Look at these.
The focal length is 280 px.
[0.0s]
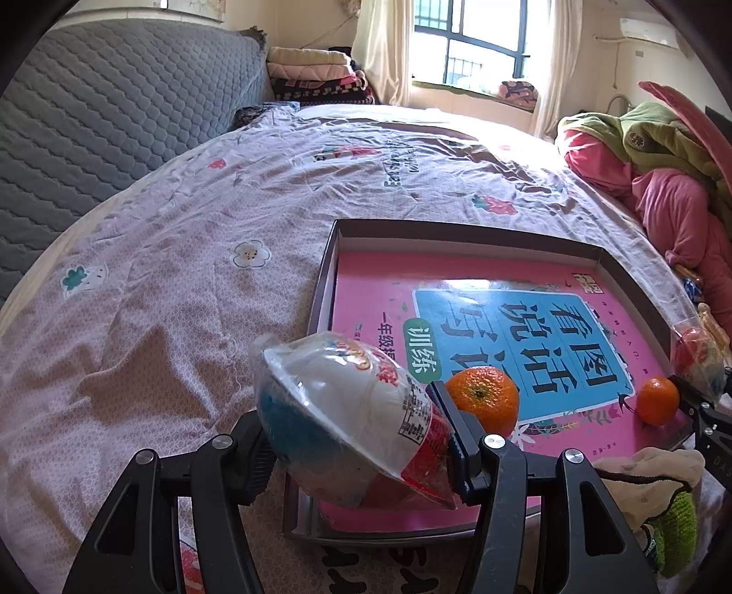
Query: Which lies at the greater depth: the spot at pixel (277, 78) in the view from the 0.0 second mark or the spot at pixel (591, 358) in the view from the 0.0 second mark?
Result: For the spot at pixel (277, 78) in the view from the 0.0 second mark versus the spot at pixel (591, 358) in the view from the 0.0 second mark, the deeper object is the spot at pixel (277, 78) in the view from the 0.0 second mark.
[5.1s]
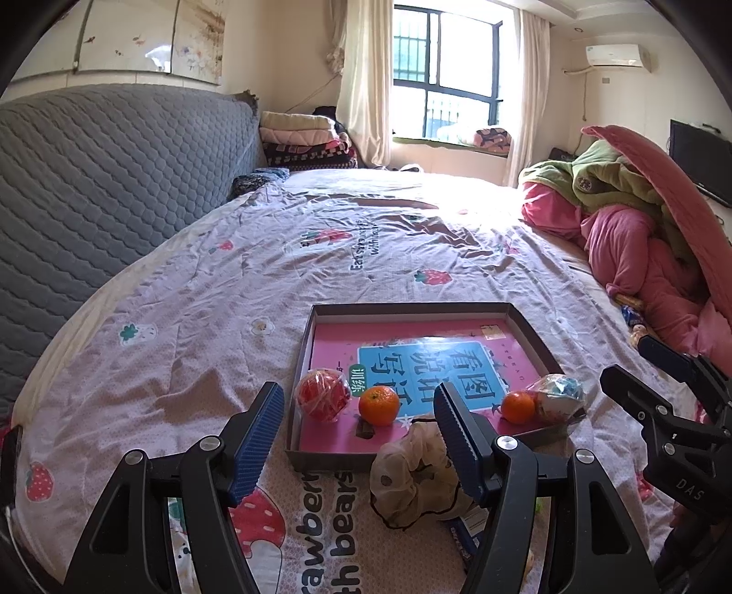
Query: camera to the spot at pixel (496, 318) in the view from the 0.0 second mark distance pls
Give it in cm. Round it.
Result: The range from the camera to the spot at pixel (496, 318) in the view from the 0.0 second mark is 19 cm.
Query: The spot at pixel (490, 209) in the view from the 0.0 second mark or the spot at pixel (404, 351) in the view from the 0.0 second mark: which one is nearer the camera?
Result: Between the spot at pixel (490, 209) in the view from the 0.0 second mark and the spot at pixel (404, 351) in the view from the 0.0 second mark, the lens is nearest to the spot at pixel (404, 351) in the view from the 0.0 second mark.
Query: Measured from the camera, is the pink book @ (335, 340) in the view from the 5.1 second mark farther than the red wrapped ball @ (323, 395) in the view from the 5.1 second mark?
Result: Yes.
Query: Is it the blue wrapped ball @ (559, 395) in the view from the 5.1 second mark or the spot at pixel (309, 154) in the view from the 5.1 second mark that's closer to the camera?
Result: Weighing the blue wrapped ball @ (559, 395) in the view from the 5.1 second mark against the spot at pixel (309, 154) in the view from the 5.1 second mark for camera distance, the nearer is the blue wrapped ball @ (559, 395) in the view from the 5.1 second mark.
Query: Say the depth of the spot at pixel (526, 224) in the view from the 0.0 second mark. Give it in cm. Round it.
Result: The camera sees the spot at pixel (526, 224) in the view from the 0.0 second mark at a depth of 31 cm.
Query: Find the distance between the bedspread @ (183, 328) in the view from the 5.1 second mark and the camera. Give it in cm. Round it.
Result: Relative to the camera, the bedspread @ (183, 328) in the view from the 5.1 second mark sits at a depth of 36 cm.
